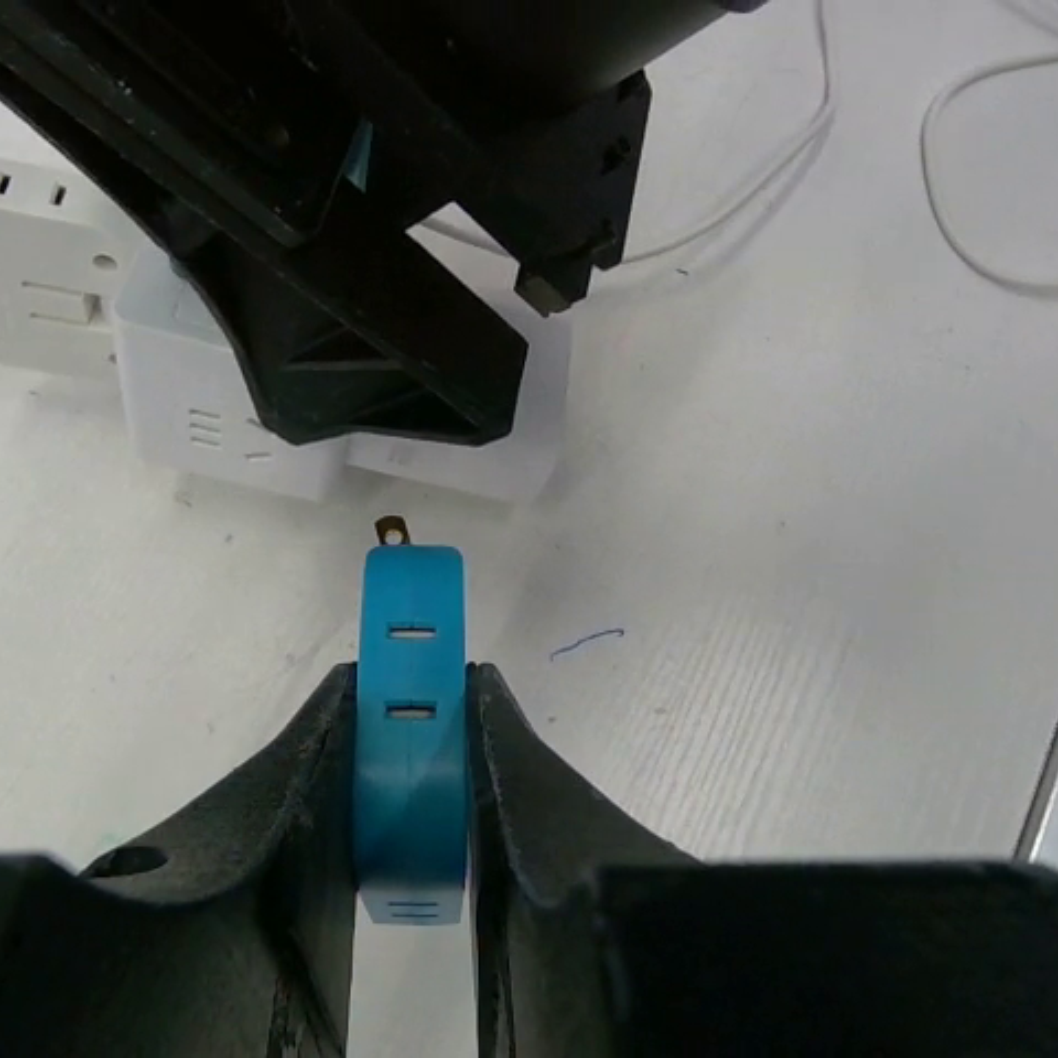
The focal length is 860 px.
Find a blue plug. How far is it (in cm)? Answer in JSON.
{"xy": [413, 596], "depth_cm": 13.6}
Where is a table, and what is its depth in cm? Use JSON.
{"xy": [807, 552], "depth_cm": 27.0}
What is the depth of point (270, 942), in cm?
7.3
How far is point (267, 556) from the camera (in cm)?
26.8
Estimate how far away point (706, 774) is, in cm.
24.9
